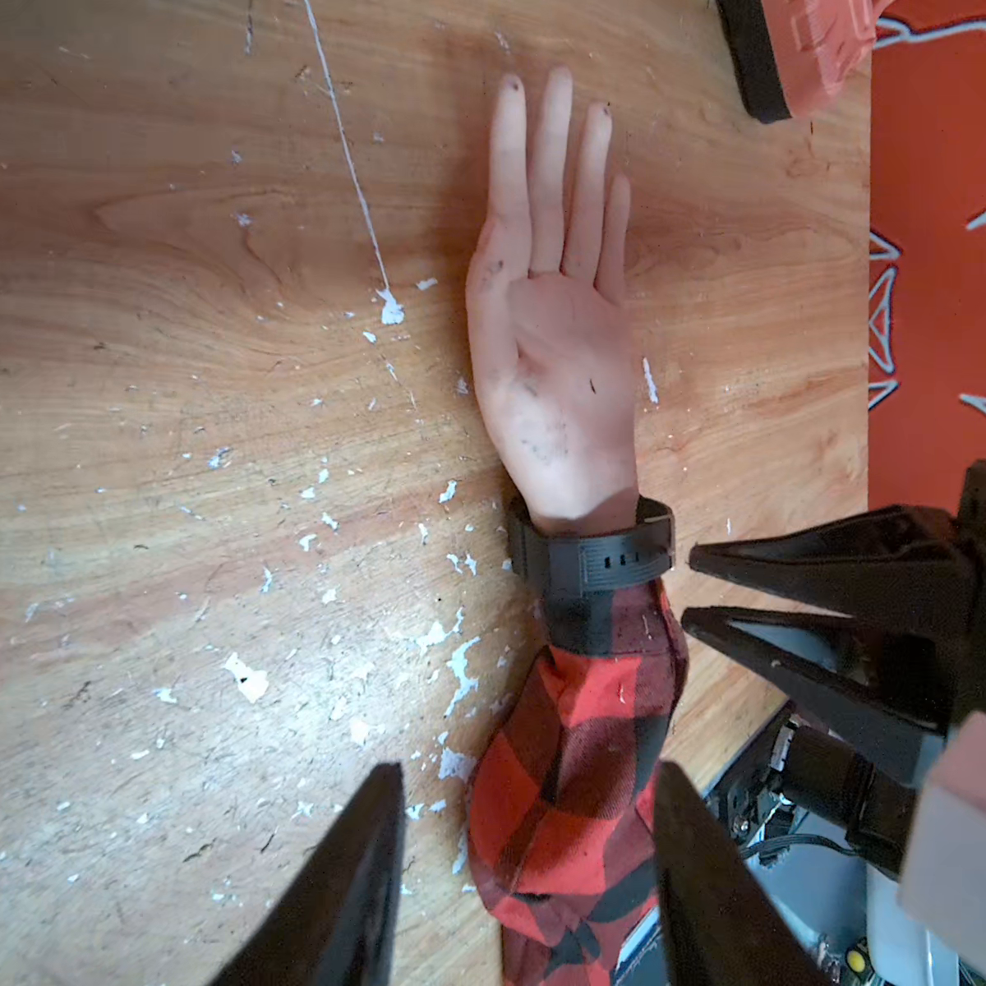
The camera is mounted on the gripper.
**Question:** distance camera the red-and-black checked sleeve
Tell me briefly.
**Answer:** Approximately 24 cm.

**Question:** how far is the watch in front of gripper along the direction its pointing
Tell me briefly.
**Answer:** 13 cm ahead.

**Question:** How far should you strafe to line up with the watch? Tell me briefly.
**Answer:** From here, 2 cm to the right.

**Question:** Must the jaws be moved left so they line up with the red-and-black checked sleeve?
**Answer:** no

